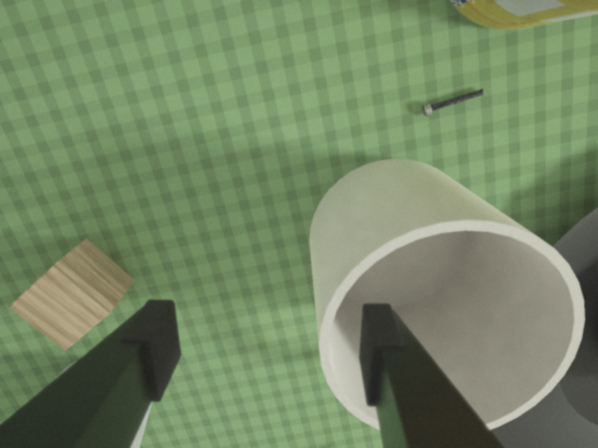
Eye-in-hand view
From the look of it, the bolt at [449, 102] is 17.2 centimetres from the camera.
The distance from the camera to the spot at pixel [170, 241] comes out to 19.9 centimetres.
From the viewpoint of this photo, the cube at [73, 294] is 17.3 centimetres away.
